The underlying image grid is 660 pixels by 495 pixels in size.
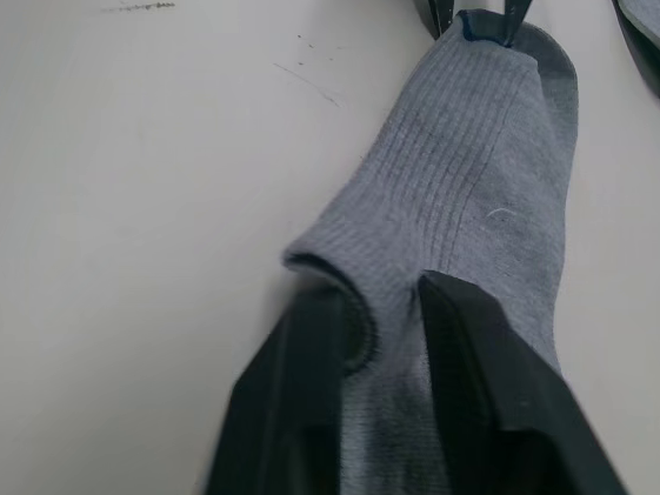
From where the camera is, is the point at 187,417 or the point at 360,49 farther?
the point at 360,49

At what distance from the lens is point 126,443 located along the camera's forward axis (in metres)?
0.081

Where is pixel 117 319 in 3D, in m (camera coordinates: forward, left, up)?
(0.088, 0.040, -0.013)

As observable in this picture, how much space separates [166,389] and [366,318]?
0.131 ft

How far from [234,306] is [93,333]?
2.7 cm

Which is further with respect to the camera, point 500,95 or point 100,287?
point 500,95

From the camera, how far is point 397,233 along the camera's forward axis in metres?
0.110

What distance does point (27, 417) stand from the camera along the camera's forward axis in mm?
78

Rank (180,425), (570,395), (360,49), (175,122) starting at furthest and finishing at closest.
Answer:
(360,49) → (175,122) → (180,425) → (570,395)

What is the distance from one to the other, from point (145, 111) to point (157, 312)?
4.9 cm

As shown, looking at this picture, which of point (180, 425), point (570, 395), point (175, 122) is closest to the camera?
point (570, 395)

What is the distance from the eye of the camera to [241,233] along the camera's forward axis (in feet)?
0.341

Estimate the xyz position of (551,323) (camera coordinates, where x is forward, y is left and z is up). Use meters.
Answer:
(0.127, -0.062, -0.021)

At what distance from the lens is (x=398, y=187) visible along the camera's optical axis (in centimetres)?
12.4

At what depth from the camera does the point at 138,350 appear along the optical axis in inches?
3.44

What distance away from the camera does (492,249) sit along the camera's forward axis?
4.85 inches

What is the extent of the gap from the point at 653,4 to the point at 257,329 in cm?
37.0

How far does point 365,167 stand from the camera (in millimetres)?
126

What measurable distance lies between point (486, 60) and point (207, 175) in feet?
0.367

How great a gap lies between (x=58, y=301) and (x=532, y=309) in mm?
110

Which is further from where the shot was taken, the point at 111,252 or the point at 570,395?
the point at 111,252

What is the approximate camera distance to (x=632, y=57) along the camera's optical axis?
0.910 ft

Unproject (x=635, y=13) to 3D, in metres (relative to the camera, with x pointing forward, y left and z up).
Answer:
(0.286, -0.200, 0.153)
